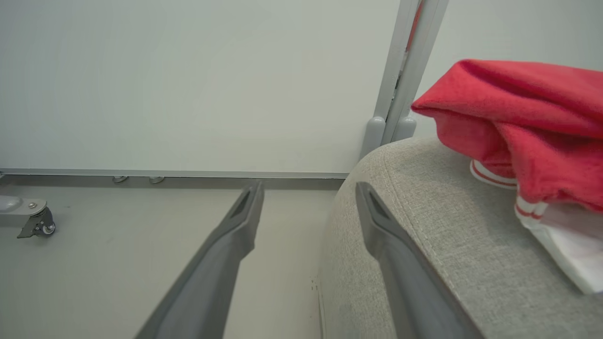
How far is the spot at pixel 442,269 from me, looking through this camera in inches? No need to be exact.
about 5 inches
Depth of the spot at pixel 498,294 from the viewer in inches? No need to be exact.
about 4 inches
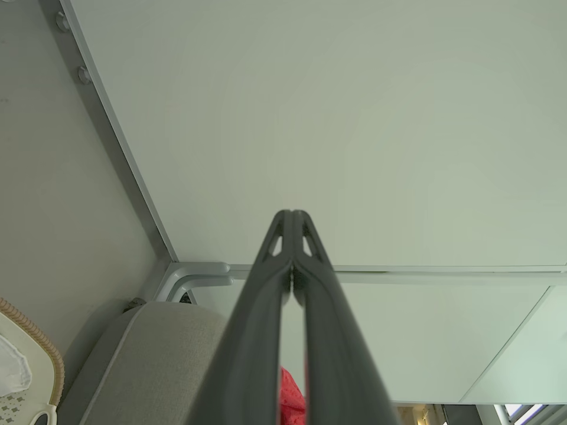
How far is the spot at pixel 424,327 from me, looking through this camera in inches? No need to be exact.
about 40 inches
Depth of the spot at pixel 185,141 from the viewer in inches? No need to be exact.
about 27 inches
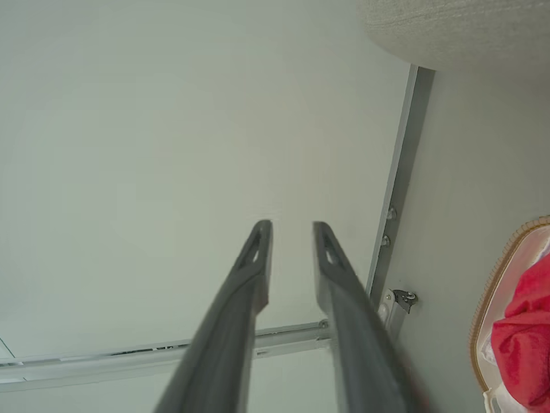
How far is the spot at pixel 261,123 from me, looking through this camera in inches? No need to be exact.
about 27 inches
Depth of the spot at pixel 390,24 from the viewer in inches? No need to be exact.
about 11 inches
